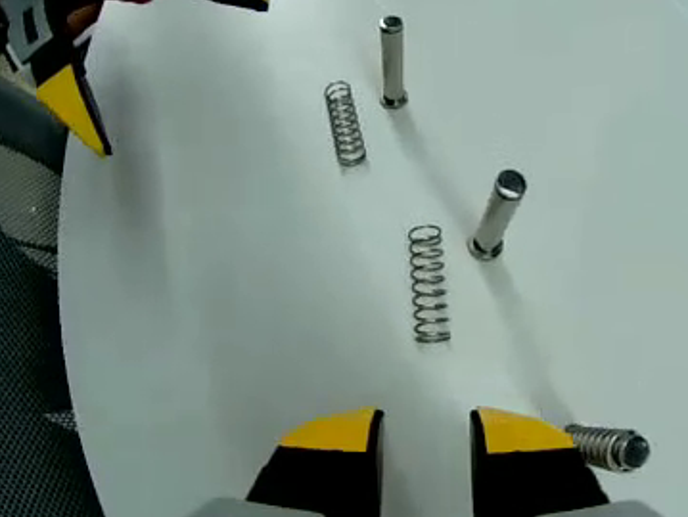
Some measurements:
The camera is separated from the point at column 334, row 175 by 20.8 cm.
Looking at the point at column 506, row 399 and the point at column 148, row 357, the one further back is the point at column 148, row 357.
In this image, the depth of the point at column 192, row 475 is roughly 16.4 cm.
